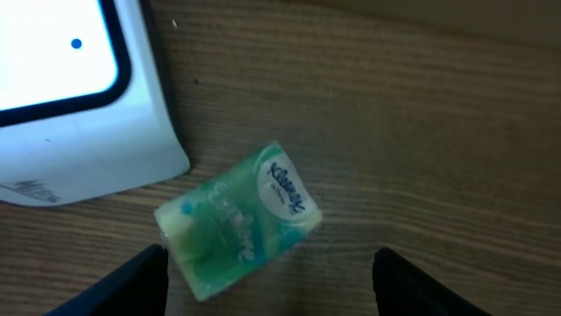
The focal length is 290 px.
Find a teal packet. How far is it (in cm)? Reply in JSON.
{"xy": [237, 220], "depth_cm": 14.3}
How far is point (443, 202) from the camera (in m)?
0.18
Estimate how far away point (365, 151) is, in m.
0.18
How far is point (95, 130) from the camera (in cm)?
11.3
